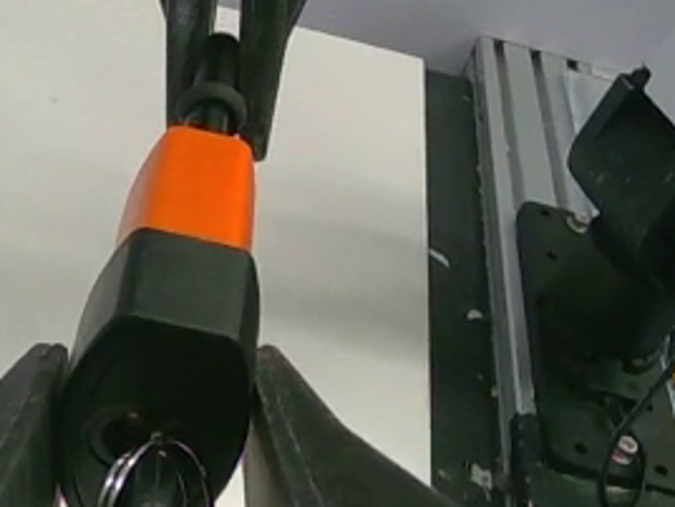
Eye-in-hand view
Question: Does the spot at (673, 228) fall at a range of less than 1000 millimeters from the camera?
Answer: yes

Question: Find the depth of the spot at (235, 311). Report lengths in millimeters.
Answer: approximately 115 millimeters

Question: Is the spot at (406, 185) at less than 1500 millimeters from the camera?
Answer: yes

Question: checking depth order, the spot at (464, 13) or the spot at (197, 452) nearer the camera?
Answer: the spot at (197, 452)

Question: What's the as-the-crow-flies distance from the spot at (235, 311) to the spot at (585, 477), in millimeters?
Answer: approximately 407 millimeters

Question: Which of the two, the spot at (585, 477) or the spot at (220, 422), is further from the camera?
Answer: the spot at (585, 477)

